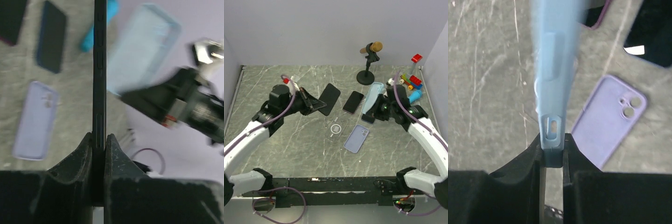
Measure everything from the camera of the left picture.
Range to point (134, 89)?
0.323 m
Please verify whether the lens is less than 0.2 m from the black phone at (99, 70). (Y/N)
Y
